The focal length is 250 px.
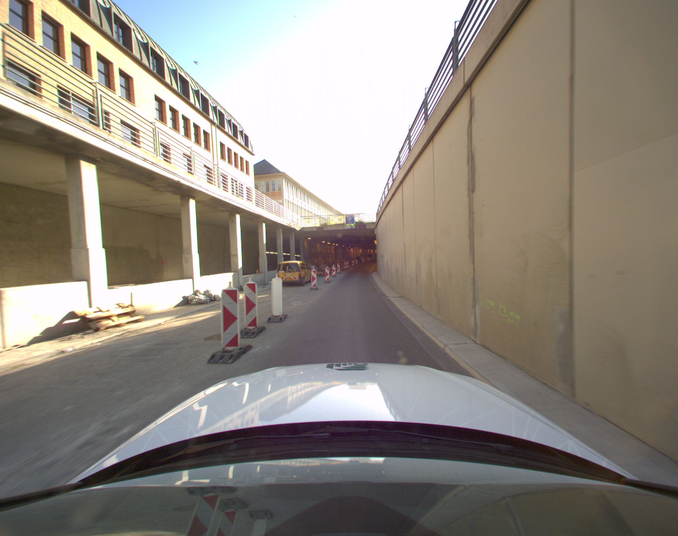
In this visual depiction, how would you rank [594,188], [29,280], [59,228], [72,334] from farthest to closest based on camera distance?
[59,228] > [29,280] > [72,334] > [594,188]

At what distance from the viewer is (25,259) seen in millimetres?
8887

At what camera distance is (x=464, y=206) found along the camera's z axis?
4816mm

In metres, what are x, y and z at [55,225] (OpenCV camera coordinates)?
(-11.16, -1.55, 9.83)

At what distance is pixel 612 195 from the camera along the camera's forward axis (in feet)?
6.95

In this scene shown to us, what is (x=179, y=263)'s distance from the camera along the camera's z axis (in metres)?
16.6

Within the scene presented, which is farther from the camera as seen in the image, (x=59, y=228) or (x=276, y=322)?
(x=59, y=228)

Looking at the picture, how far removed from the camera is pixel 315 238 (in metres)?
33.4

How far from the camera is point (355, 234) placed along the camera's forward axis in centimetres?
3007

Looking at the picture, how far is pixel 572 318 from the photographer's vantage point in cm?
257

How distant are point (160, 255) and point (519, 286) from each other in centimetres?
1755

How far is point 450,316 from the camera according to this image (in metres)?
5.79

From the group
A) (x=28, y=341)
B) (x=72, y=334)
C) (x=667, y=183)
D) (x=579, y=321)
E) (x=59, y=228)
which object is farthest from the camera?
(x=59, y=228)

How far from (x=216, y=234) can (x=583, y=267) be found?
22801 millimetres

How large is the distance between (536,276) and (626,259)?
99 cm

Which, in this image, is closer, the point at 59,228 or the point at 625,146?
the point at 625,146

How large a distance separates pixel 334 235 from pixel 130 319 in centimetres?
2457

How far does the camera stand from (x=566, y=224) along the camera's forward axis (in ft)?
8.43

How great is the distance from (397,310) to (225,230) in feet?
62.8

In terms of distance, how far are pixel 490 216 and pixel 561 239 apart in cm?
142

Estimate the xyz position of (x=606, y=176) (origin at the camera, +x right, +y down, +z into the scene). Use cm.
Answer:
(224, -76, 216)

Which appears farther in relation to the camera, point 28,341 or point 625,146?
point 28,341

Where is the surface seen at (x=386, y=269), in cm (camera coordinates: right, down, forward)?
(291, 24, 1725)
